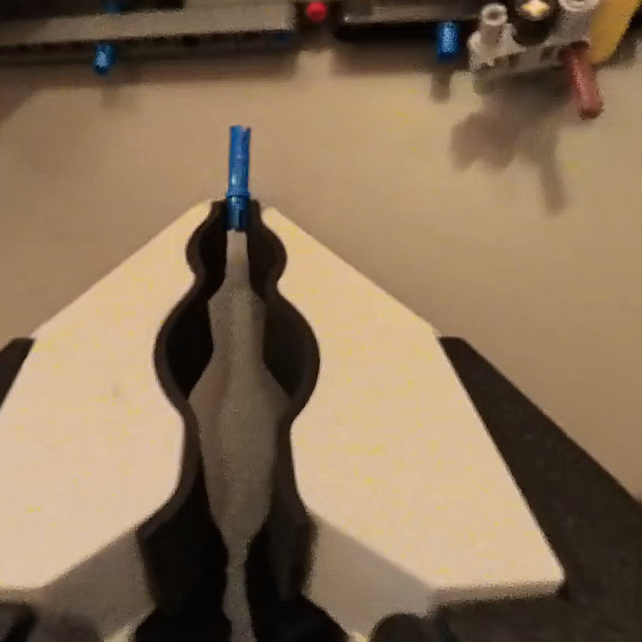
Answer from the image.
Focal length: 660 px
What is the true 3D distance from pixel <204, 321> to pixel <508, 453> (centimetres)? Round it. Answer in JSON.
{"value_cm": 5}
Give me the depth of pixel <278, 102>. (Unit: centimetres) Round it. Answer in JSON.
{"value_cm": 17}
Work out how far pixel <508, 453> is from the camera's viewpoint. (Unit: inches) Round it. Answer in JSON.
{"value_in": 3}
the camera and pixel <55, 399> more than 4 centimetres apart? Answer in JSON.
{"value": true}
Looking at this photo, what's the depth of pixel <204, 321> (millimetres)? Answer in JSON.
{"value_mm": 103}
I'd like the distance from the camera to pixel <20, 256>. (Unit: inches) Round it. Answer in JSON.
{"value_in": 7}
